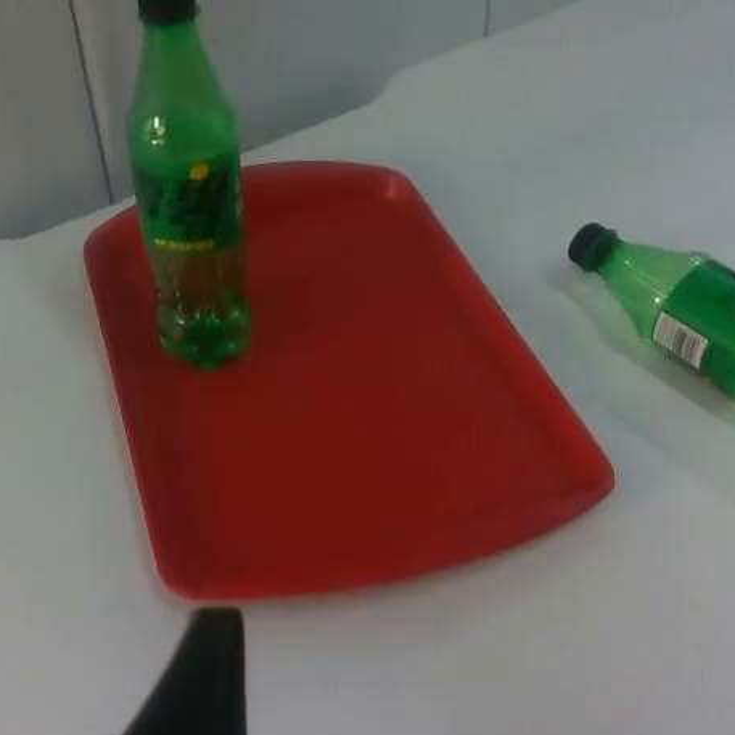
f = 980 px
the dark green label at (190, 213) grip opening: 2.3 inches
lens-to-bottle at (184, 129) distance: 20.7 inches
